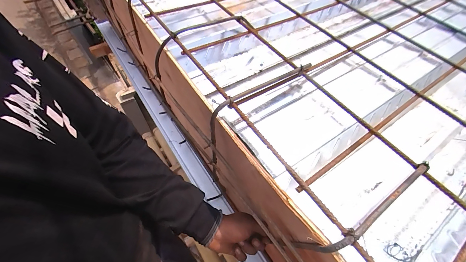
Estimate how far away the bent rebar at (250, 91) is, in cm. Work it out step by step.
Opposite edges: (212, 135), (310, 63)
Physical size ≈ 23.9 cm
Size in pixels = √((310 − 212)² + (135 − 63)²) = 122 px
Focal length ≈ 210 px
Distance from the camera = focal length × physical size ÷ size in pixels = 210 × 23.9 ÷ 122 = 41.1 cm
